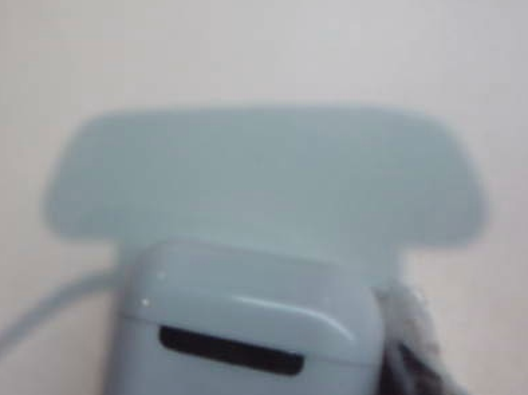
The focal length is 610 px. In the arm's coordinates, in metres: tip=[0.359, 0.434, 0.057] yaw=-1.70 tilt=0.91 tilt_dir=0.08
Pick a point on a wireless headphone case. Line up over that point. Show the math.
Wireless headphone case: pixel (244, 350)
Going straight down, the gripper lands at: (139, 350)
Gap right in the image ≈ 0.017 m
Gap up in the image ≈ 0.000 m
Image right, in the arm's axes = (cos(yaw), sin(yaw)) = (cos(-1.70), sin(-1.70)) = (-0.129, -0.992)
Image up, in the arm's axes = (-sin(yaw), cos(yaw)) = (0.992, -0.129)
Move = gap right × image right + gap up × image up = 0.017 × (-0.129, -0.992) + 0.000 × (0.992, -0.129) = (-0.002, -0.017) m
Target = tip + move = (0.359, 0.434) + (-0.002, -0.017) = (0.357, 0.417) m
Distance to move = √((-0.002)² + (-0.017)²) = 0.017 m
Already lined up (within 0.02 m)? 0.017 < 0.02, so yes
